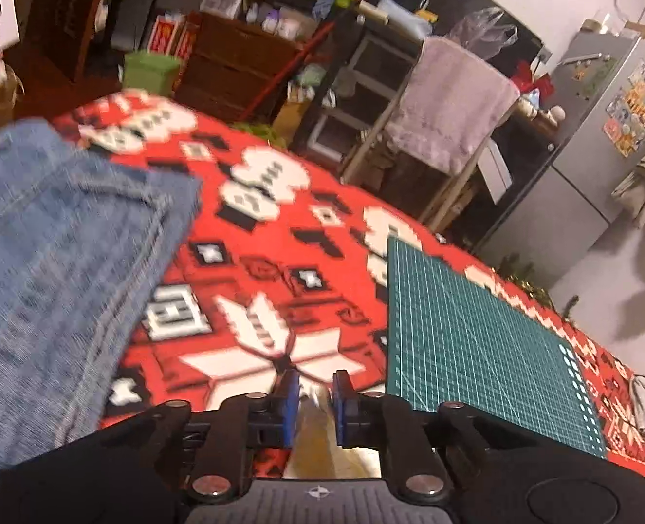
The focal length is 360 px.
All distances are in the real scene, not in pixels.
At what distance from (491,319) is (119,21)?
2274mm

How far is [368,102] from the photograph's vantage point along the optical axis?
1.615 m

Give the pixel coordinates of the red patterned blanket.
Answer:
(271, 267)

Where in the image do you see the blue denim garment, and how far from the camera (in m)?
(37, 272), 0.120 m

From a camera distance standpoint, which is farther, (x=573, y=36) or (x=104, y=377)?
(x=573, y=36)

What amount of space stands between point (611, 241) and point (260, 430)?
1.954 meters

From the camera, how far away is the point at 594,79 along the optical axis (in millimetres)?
1108

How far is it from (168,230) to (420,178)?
4.608 ft

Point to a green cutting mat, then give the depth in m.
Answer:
(475, 340), 0.286 m

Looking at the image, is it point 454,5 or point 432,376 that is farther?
point 454,5

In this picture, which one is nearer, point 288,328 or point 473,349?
point 288,328

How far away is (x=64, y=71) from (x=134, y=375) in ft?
6.637

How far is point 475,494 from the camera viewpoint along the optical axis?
0.162 feet

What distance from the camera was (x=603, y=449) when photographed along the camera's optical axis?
0.263m

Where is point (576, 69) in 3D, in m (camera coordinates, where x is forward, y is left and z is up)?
(1.255, -1.223, 0.974)

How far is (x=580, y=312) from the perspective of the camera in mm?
1451

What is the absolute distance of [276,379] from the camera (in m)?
0.175

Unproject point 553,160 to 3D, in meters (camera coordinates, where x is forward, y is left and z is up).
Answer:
(1.261, -0.967, 0.449)

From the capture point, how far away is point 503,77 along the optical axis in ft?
2.773

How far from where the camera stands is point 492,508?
4.5 cm
